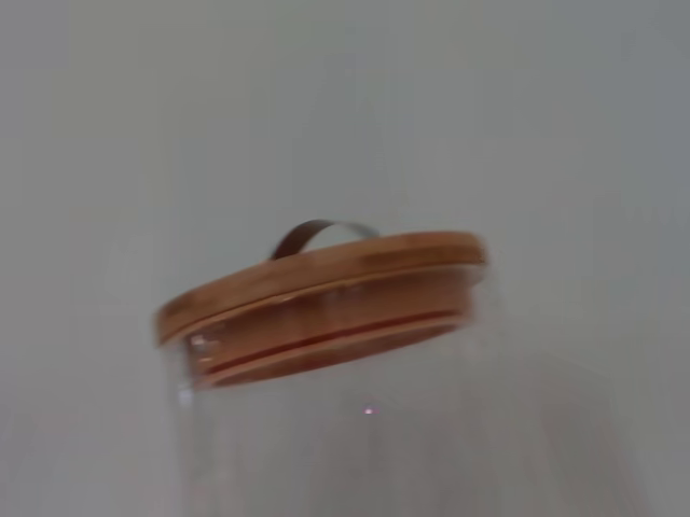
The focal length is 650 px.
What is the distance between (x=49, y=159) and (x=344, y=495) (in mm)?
400

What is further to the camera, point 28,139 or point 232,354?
point 28,139

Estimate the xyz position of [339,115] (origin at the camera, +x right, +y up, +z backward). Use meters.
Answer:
(-0.010, 0.102, -0.461)

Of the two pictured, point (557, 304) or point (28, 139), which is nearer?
point (557, 304)

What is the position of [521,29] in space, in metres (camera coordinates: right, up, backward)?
(0.103, 0.142, -0.404)

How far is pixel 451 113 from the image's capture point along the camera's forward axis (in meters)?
0.42

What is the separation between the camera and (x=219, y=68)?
515 millimetres

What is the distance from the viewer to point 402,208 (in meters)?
0.43

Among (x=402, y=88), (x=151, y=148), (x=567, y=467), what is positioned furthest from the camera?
(x=151, y=148)

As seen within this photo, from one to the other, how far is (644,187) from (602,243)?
37mm

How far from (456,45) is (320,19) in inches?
4.32

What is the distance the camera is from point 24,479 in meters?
0.58

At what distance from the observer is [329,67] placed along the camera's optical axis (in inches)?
18.46

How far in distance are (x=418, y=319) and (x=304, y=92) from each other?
28.3 centimetres

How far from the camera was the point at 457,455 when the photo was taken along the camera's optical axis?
382 millimetres

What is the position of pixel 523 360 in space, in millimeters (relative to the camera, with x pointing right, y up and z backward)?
(100, -59, -385)

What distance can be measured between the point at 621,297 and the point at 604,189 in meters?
0.06

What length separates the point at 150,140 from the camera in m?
0.54

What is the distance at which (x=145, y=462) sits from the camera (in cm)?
51.9

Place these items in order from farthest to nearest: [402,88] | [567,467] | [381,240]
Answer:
[402,88], [567,467], [381,240]

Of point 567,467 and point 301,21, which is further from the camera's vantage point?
point 301,21

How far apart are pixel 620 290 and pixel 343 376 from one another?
0.17m

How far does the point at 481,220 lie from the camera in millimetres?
405
